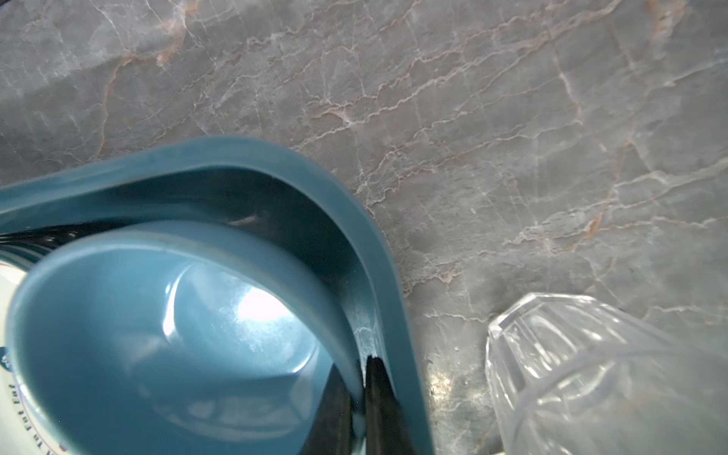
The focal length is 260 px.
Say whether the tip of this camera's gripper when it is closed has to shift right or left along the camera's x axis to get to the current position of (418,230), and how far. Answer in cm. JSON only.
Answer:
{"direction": "right", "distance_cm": 3.4}

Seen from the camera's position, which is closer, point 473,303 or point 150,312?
point 150,312

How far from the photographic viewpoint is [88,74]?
161mm

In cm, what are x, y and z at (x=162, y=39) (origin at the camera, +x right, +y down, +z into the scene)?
(-11.1, -10.1, 14.8)

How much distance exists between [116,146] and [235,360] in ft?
0.498

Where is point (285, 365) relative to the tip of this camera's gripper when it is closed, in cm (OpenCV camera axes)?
(-3.3, 1.4, 3.1)

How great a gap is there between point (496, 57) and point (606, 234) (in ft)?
0.303

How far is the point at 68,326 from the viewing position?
0.095 m

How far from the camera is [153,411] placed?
0.361 ft

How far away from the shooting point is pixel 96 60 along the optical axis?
15.9cm

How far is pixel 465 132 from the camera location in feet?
0.405

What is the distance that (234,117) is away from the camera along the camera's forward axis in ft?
0.479

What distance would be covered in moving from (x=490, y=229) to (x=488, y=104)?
0.056m

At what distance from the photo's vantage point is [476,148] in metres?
0.124

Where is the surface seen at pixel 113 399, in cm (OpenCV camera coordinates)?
(-10.0, 6.7, 10.5)

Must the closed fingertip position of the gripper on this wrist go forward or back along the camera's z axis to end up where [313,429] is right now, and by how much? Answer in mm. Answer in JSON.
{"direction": "back", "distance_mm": 32}

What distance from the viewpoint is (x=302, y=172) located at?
0.066 metres

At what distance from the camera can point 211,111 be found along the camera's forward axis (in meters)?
0.148

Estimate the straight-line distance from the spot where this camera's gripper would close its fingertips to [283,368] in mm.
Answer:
49

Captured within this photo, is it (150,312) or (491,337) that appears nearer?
(150,312)

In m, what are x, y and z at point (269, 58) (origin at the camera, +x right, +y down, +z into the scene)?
(-0.046, -0.084, 0.137)

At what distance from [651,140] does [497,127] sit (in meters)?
0.062

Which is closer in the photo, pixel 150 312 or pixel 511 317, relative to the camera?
pixel 150 312

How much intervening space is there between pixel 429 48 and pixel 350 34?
3.9cm

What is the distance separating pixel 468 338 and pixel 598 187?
9.2 centimetres
